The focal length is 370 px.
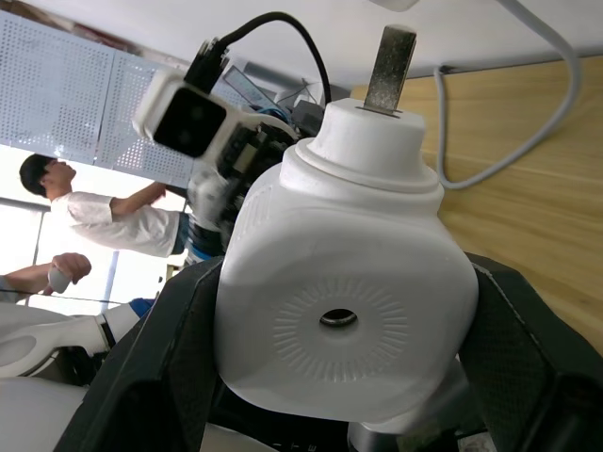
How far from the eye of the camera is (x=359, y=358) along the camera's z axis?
8.8cm

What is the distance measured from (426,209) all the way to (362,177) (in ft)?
0.051

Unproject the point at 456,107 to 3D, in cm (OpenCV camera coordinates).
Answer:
(18.9, -14.4, 44.0)

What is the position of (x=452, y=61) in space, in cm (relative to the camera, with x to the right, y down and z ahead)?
(19.6, -21.3, 46.8)

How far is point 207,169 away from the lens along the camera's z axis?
0.247 metres

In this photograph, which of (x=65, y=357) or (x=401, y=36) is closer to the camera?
(x=401, y=36)

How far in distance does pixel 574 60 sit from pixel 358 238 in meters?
0.306

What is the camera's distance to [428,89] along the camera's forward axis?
501 millimetres

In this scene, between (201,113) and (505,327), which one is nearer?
(505,327)

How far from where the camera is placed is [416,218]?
76mm

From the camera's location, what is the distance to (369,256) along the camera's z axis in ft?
0.238

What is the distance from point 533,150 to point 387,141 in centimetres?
32.7

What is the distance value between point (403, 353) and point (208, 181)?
0.658 ft

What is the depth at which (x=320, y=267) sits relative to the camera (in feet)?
0.242

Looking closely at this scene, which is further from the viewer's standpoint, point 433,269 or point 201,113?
point 201,113

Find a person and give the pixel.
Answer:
[57,202]

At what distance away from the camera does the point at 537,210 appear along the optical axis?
1.039 feet

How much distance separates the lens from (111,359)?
62 mm
